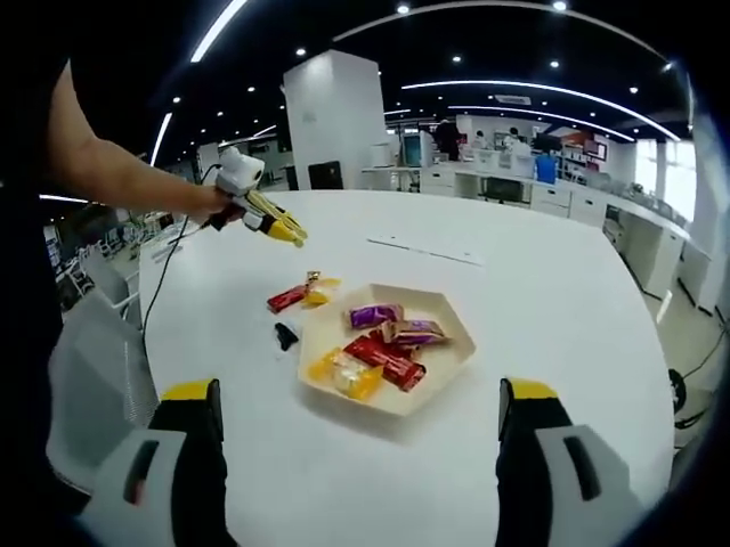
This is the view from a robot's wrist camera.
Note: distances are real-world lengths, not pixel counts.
Measured point to point, point 351,91 and point 415,189 are 1.75 meters apart.
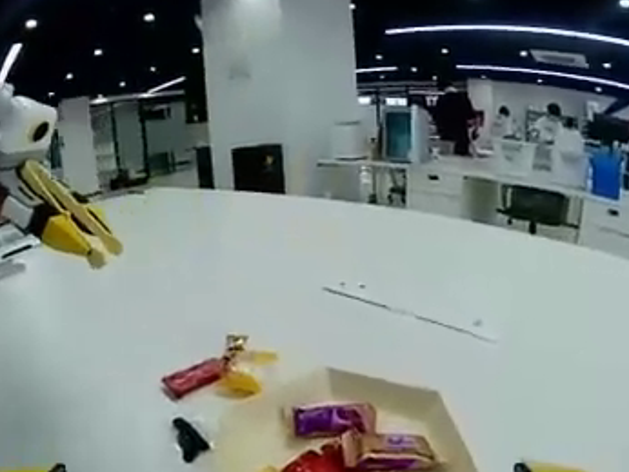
Measured point to point, point 215,387 and point 88,147 are 6.45 meters apart.
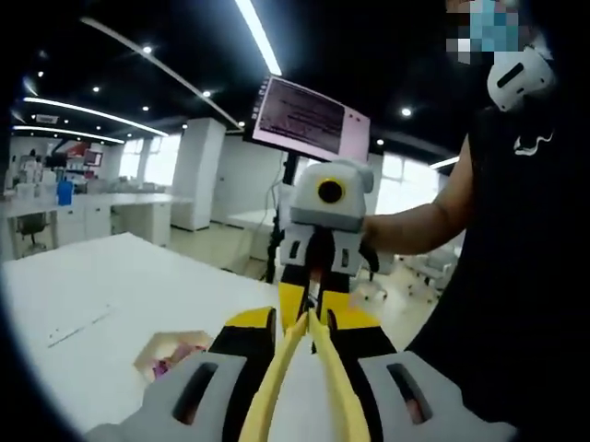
Measured point to point, point 151,297 and point 135,187 are 4.41 meters apart.
